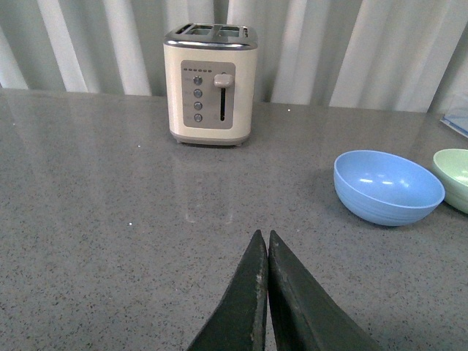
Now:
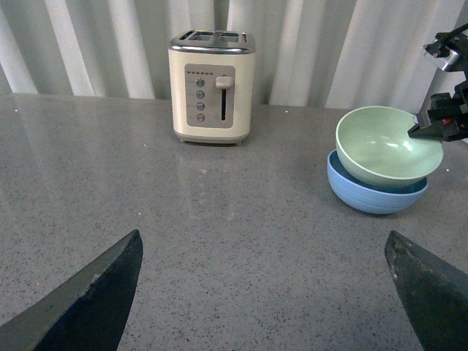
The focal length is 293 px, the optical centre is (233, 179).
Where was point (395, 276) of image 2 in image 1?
on the gripper
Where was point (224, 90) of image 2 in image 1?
[223, 89]
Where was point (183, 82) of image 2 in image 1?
[179, 80]
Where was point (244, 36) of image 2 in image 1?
[245, 30]
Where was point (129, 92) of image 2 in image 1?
[124, 88]
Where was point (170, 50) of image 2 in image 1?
[165, 45]
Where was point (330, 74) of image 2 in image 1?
[335, 71]
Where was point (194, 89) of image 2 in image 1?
[192, 87]
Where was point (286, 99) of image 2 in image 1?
[288, 96]
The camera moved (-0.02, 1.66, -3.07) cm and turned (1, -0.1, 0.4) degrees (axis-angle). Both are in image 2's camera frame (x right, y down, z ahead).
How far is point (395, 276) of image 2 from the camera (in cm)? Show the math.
Same point in image 1: it moves with the camera, so can't triangulate
Estimated depth ~ 9.5 cm
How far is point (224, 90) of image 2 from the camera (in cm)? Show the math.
Same point in image 1: (223, 89)
Lens distortion: small
With the camera's turn undone = (223, 89) rotated by (-1, 0.1, -0.4) degrees = (223, 95)
Shift in y = 95 - 90 = 5 px, too small to triangulate
Estimated depth ~ 49.8 cm
